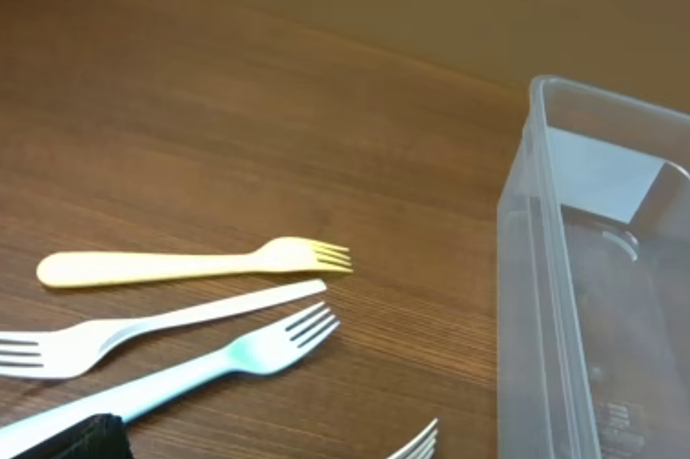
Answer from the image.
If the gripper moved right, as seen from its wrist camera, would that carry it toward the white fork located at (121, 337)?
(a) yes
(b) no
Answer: (b)
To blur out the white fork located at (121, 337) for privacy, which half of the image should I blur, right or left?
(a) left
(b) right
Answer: (a)
